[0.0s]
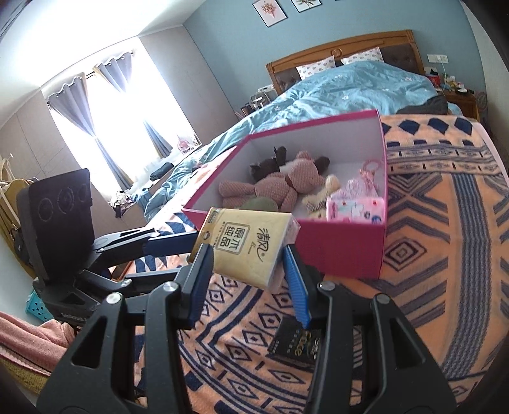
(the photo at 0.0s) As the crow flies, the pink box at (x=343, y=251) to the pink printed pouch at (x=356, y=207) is 6 cm.
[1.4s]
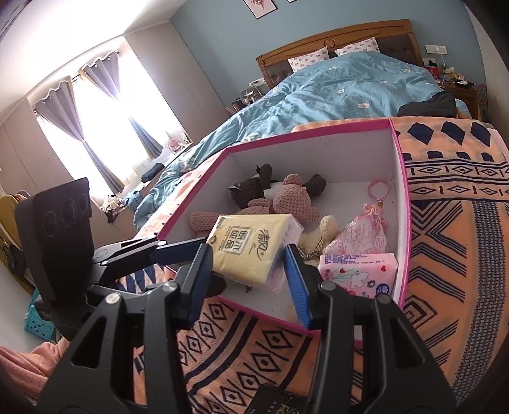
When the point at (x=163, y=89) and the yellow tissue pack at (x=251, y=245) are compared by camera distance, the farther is the point at (x=163, y=89).
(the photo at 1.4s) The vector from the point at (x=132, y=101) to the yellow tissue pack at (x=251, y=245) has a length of 270 cm.
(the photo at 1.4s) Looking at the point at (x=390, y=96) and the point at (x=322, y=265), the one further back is the point at (x=390, y=96).
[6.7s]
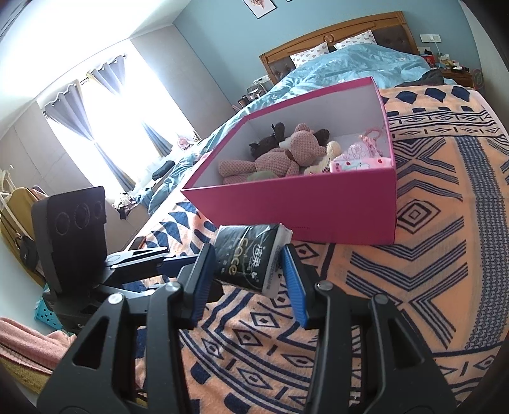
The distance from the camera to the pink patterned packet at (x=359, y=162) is 18 cm.
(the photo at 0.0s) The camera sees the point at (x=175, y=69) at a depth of 212 cm.
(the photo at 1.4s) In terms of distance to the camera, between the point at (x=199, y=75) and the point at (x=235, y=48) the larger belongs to the point at (x=199, y=75).
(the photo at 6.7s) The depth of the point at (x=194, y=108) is 240 cm.
